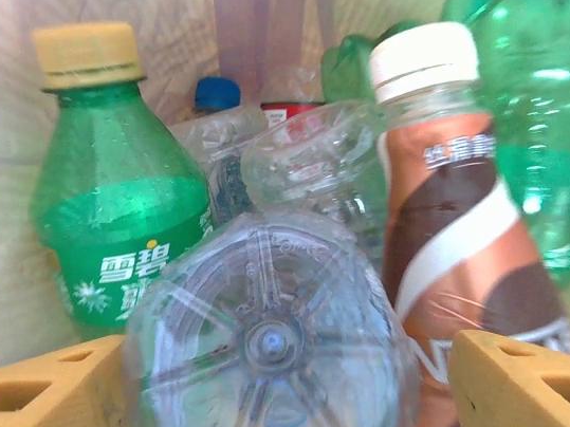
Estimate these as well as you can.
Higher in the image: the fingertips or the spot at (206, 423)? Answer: the fingertips
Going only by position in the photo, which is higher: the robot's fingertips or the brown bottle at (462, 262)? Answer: the brown bottle at (462, 262)
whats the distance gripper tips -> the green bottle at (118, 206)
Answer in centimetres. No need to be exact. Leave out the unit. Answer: 6
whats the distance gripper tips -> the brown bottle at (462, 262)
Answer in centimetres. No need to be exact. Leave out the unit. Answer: 6
